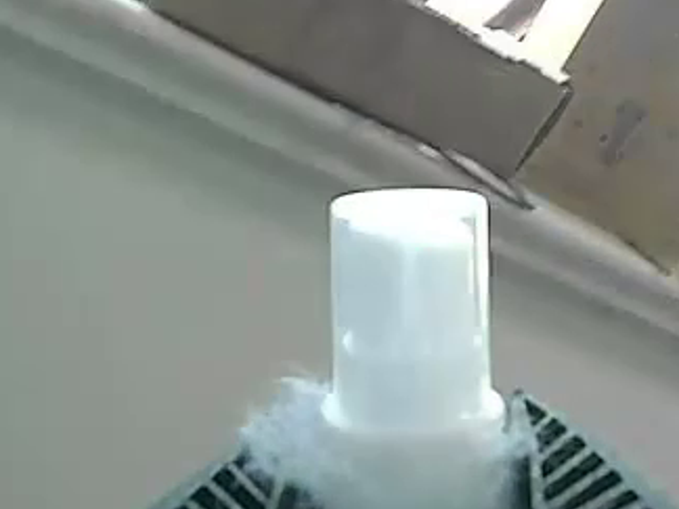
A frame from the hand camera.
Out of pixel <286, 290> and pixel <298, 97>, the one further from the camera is pixel <286, 290>.
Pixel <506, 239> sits 34.5 centimeters from the camera.
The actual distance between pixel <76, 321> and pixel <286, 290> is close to 8.3 centimeters.
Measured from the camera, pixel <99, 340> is 38.1 centimeters away.
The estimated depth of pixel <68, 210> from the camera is 35.3 centimeters.
